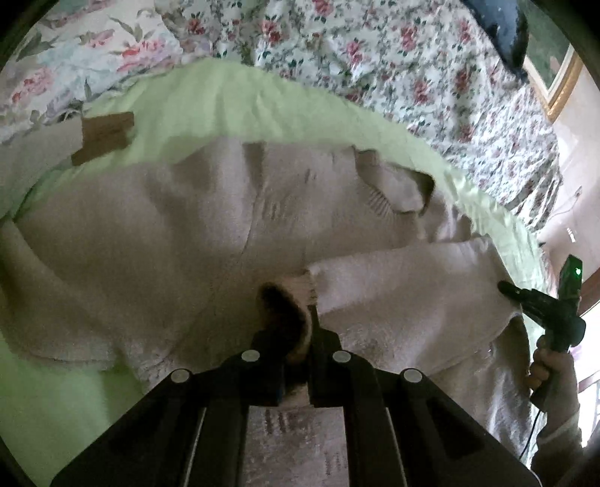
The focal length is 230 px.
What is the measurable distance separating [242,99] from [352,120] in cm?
16.7

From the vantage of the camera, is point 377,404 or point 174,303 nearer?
point 377,404

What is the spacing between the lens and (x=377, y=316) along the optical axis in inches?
5.85

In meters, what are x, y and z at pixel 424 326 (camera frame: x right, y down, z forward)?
(0.099, 0.058, 0.152)

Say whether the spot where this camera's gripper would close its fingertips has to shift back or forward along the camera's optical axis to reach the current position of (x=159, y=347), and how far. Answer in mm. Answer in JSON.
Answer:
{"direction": "back", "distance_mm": 25}

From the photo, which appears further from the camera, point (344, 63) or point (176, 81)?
point (344, 63)

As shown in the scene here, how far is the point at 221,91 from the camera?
22.9 centimetres

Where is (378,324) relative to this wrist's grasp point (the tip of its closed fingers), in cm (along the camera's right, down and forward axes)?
(5.6, 1.4, 1.3)

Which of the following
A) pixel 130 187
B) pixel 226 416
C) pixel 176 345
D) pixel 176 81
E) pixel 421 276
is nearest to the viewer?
pixel 226 416

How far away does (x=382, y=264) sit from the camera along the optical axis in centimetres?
17.7

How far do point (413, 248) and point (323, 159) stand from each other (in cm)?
12.5

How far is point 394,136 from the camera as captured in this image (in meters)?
0.34

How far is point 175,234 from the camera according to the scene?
0.14 m

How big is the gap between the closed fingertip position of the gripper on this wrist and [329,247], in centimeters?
7.2

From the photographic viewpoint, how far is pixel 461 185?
390mm

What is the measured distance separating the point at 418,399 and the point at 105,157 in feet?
0.83

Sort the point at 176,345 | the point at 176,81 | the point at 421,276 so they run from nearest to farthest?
1. the point at 176,345
2. the point at 421,276
3. the point at 176,81

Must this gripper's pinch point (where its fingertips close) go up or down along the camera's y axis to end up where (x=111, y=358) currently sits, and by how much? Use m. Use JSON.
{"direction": "down", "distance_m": 0.024}

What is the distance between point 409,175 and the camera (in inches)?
11.04

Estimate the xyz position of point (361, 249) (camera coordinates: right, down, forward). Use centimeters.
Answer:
(5.6, -0.2, 19.3)

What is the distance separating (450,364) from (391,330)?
0.266ft

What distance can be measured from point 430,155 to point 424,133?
5.7cm

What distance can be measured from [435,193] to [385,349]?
0.25 metres

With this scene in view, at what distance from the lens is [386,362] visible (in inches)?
4.92

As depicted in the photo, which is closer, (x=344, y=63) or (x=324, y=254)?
(x=324, y=254)

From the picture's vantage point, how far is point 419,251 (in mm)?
201

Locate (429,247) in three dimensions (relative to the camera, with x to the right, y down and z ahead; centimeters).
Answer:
(13.8, -0.4, 21.1)
